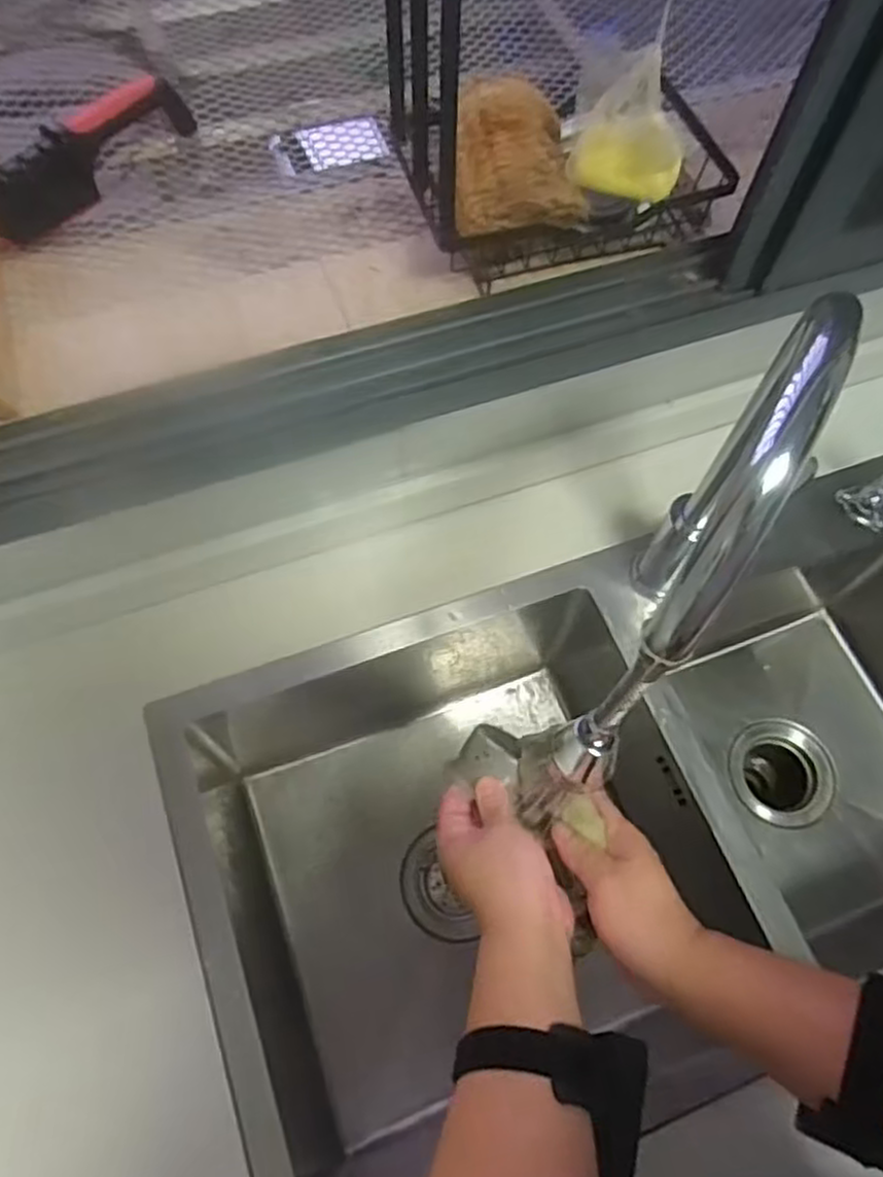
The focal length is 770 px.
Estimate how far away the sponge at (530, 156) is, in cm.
59.7
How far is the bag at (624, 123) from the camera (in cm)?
54.7
